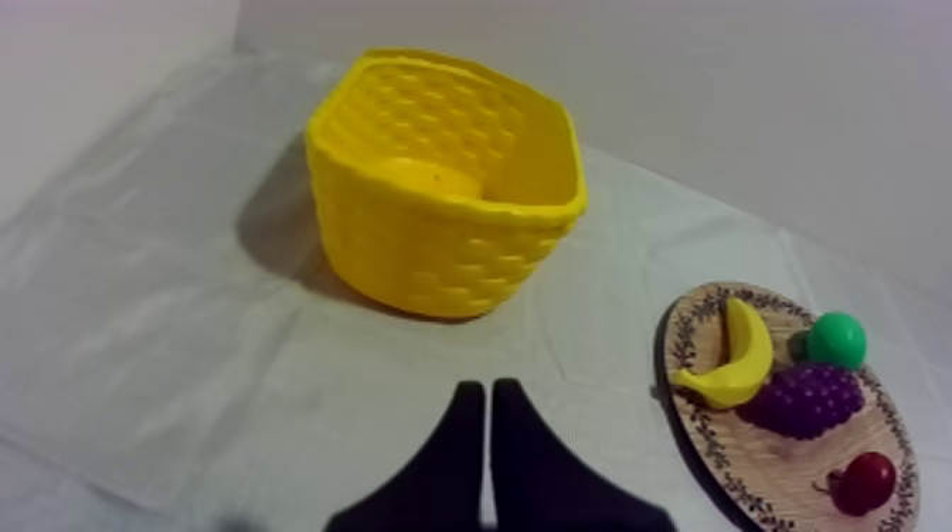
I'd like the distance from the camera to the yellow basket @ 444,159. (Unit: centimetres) 52.6 cm
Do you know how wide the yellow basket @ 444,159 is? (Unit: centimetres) 17.2 cm
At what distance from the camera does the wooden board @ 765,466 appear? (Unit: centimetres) 35.2 cm
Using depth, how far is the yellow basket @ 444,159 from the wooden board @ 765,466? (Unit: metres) 0.397 m
